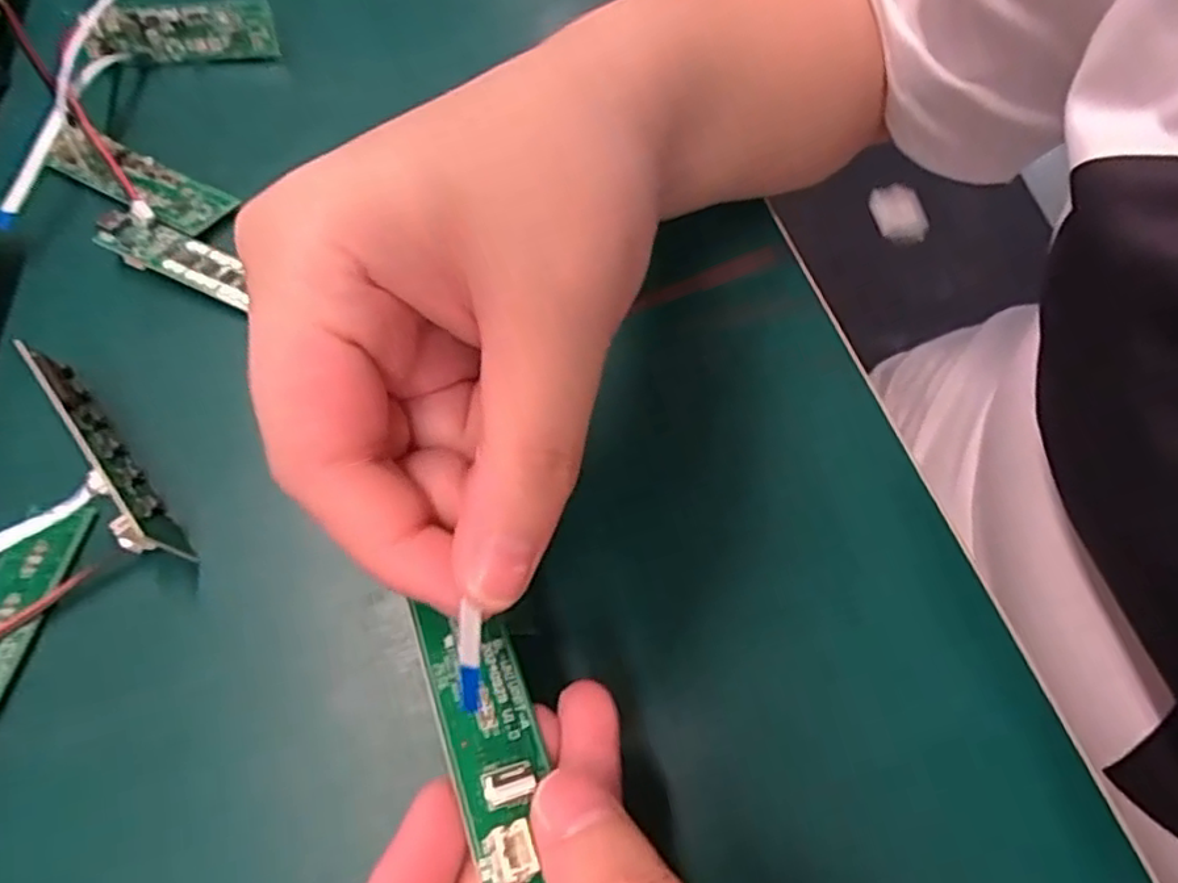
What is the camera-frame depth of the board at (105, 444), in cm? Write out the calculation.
Opposite edges: (21, 342), (21, 542)
Physical size across the line of sight ≈ 5.6 cm
Size in pixels = 542 - 342 = 200 px
Focal length ≈ 760 px
Depth = focal length × physical size / size in pixels = 760 × 5.6 / 200 = 21.3 cm
